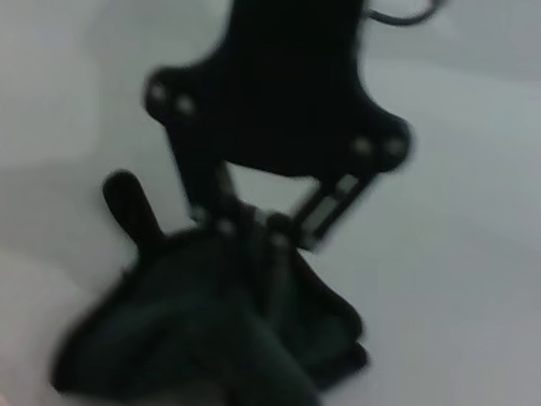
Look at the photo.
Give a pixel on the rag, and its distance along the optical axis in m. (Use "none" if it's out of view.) x=208, y=339, 0.293 meters
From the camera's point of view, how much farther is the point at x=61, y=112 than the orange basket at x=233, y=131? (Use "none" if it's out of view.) none
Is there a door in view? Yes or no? No.
